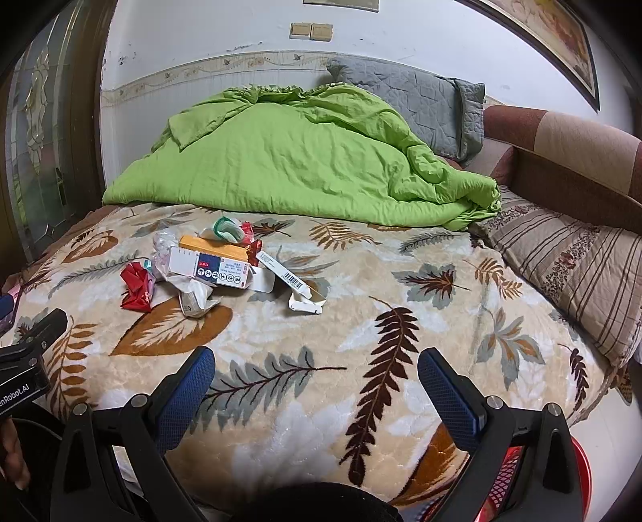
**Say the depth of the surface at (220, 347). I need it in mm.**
246 mm

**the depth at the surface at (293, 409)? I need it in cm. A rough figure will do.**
20 cm

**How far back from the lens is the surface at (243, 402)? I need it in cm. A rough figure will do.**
20 cm

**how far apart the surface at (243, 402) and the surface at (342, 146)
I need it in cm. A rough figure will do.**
71 cm

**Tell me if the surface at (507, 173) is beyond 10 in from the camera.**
yep

